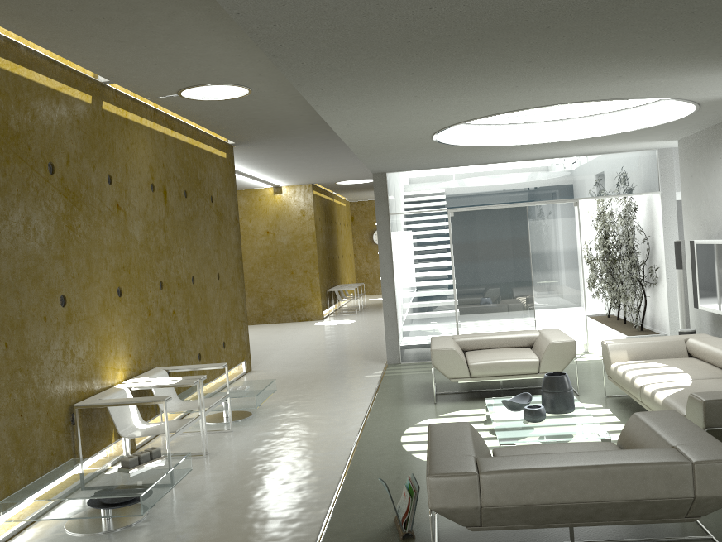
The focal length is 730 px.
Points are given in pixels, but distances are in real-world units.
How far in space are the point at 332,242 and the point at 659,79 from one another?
1547 centimetres

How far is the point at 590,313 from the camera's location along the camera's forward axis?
48.3 feet

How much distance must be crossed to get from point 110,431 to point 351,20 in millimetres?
4315

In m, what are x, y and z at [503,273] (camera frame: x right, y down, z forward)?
(1.97, 0.03, 10.15)

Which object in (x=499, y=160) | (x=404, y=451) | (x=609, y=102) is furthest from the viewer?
(x=499, y=160)

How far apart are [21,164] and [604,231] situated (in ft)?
30.6

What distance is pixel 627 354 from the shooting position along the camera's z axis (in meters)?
6.93

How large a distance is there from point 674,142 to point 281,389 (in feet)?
19.3

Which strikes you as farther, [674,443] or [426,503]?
[426,503]

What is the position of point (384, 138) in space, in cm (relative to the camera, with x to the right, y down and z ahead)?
(23, -127, 703)

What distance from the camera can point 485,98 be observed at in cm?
541

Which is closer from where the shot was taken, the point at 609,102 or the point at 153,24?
the point at 153,24

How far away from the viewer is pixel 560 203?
32.9ft

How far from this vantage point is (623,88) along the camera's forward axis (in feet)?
17.8

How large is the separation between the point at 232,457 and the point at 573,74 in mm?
4037

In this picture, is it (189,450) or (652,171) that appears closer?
(189,450)

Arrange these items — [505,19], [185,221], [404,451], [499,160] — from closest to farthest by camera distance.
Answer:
1. [505,19]
2. [404,451]
3. [185,221]
4. [499,160]

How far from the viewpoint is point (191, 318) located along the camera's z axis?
839 centimetres

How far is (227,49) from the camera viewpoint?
5.74 metres

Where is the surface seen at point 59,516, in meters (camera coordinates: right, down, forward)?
(-1.85, 1.50, 4.51)

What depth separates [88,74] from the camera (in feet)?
20.6

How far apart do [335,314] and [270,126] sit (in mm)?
10069

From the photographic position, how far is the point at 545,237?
33.0 ft
